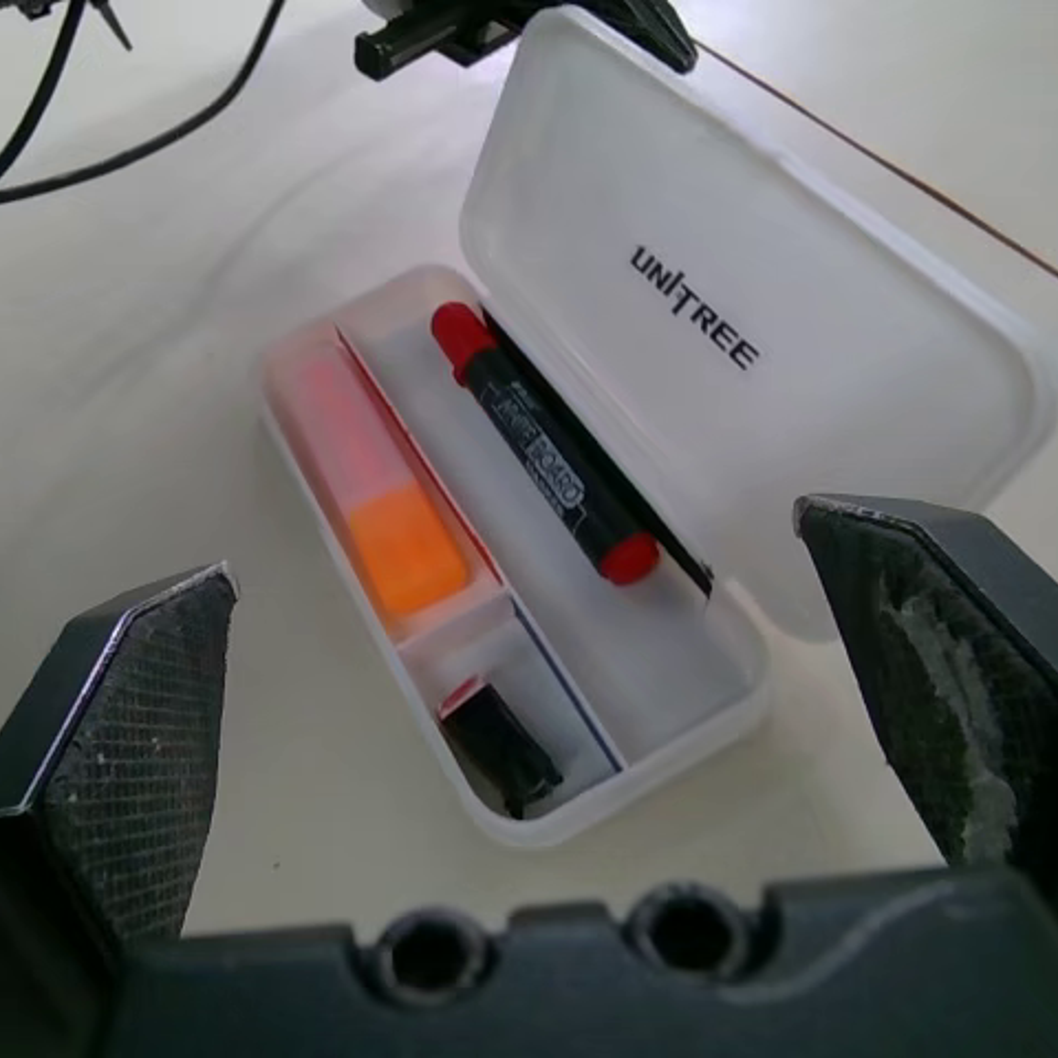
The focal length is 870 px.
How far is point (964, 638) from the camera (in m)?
0.070
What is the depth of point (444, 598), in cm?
24.7
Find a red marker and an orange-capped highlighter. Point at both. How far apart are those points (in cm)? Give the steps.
Red marker: pixel (620, 549), depth ≈ 24.3 cm
Orange-capped highlighter: pixel (404, 552), depth ≈ 25.1 cm
Offset across the image ≈ 6.1 cm
Depth offset = 25.1 - 24.3 = 0.8 cm
Straight-line distance = √(offset across the image² + depth offset²) = √(6.1² + 0.8²) = 6.2 cm
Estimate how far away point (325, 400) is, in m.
0.291
